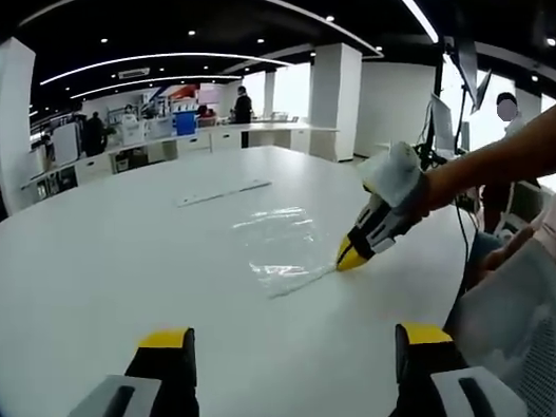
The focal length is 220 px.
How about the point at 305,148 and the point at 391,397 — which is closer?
the point at 391,397

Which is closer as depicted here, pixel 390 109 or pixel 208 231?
pixel 208 231

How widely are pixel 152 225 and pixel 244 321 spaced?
0.33 metres

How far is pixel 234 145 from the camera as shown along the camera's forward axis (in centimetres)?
267.0

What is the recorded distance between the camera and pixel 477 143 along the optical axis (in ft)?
3.73

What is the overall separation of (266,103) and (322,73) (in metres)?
2.60

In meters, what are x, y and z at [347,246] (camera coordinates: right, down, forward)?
(0.106, 0.057, 0.325)

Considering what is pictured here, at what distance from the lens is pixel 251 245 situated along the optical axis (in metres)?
0.39

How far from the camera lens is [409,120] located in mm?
4006

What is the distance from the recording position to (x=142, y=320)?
22.0cm

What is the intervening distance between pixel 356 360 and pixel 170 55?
6.14 m

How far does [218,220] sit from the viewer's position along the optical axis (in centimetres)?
47.0

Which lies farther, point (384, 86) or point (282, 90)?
point (282, 90)

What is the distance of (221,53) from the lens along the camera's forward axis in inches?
187.75

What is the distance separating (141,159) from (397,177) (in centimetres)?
487.0

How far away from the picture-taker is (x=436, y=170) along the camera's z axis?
0.806 feet

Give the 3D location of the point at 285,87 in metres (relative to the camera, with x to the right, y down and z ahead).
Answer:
(0.161, -3.565, 5.867)

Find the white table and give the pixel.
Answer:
(77, 278)
